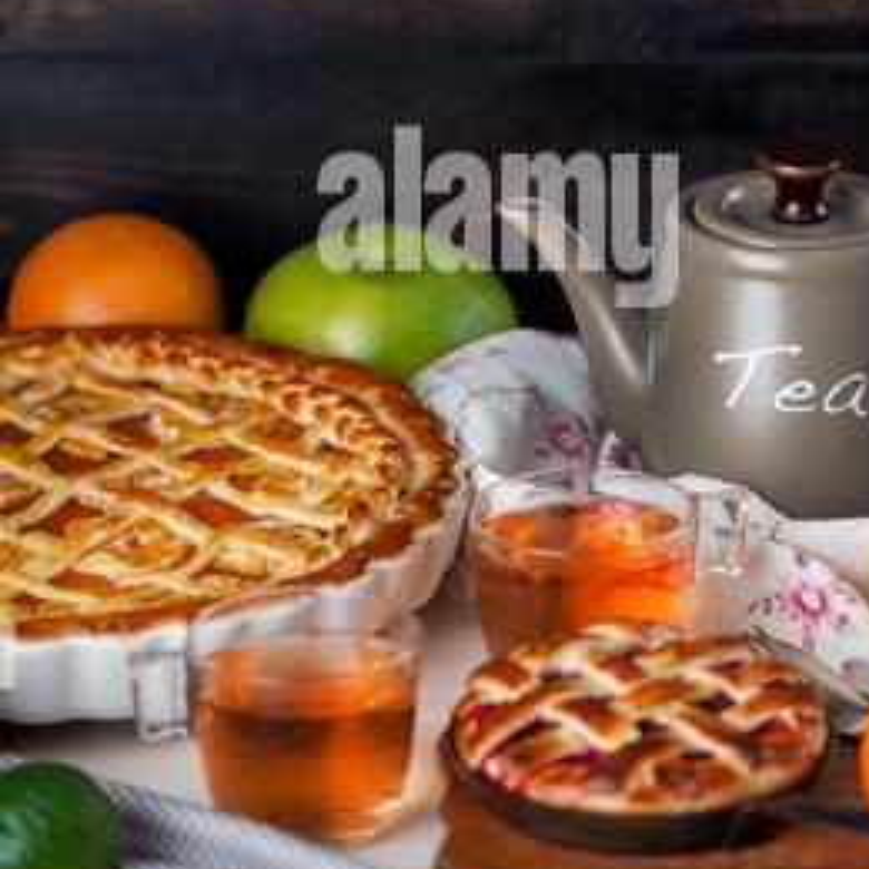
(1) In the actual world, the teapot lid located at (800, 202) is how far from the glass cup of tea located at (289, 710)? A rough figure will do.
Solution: 0.4 m
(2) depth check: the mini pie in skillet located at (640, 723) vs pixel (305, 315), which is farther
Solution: pixel (305, 315)
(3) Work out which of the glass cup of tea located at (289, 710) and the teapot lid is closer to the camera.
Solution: the glass cup of tea
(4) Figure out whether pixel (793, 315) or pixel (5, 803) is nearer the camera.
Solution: pixel (5, 803)
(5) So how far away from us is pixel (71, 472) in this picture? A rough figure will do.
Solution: 1.8 m
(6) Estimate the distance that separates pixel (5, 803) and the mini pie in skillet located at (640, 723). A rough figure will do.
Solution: 0.2 m
